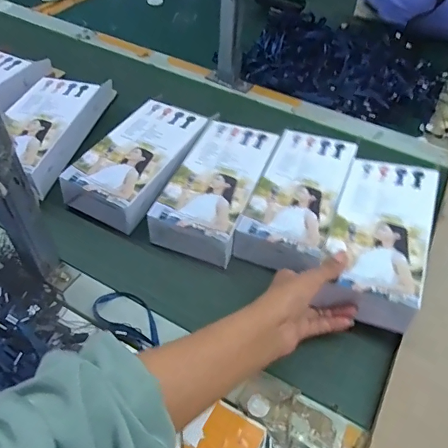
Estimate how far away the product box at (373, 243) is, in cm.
46.9
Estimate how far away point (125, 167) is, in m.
0.544
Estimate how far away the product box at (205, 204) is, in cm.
54.7
